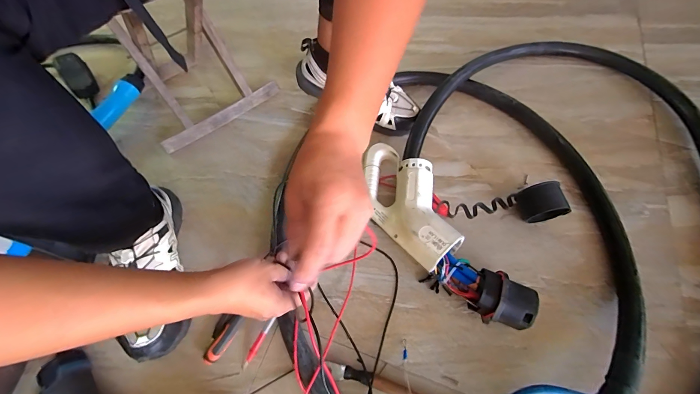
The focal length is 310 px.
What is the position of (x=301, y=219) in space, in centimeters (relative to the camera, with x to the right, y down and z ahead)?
(-3.8, 1.8, 24.4)

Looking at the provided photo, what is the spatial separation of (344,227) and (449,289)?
0.317 m

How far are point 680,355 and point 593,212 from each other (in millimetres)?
242

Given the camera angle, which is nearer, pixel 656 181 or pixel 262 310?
pixel 262 310

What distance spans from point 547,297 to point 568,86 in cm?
55.1

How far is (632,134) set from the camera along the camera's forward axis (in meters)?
0.650

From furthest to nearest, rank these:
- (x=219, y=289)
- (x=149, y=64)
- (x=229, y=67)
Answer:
(x=229, y=67) → (x=149, y=64) → (x=219, y=289)

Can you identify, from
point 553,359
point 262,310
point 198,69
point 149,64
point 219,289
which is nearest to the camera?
point 219,289

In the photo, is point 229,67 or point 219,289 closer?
point 219,289

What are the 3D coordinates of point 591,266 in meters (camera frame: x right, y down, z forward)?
(0.413, 0.119, 0.523)

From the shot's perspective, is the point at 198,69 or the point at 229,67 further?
the point at 198,69

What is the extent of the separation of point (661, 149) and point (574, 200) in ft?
0.938

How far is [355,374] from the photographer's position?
43.1 cm

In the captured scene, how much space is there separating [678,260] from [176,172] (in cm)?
93.9

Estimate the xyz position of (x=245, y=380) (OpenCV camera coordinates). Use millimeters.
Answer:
(-150, 263, 439)

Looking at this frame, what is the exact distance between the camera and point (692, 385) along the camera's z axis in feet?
1.444

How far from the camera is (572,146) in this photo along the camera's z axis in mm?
621

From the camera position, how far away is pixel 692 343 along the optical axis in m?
0.478

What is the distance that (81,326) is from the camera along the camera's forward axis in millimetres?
235

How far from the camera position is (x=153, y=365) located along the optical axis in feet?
1.484

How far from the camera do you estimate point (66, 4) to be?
0.872ft

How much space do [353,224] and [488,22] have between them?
976 mm

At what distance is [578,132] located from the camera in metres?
0.666
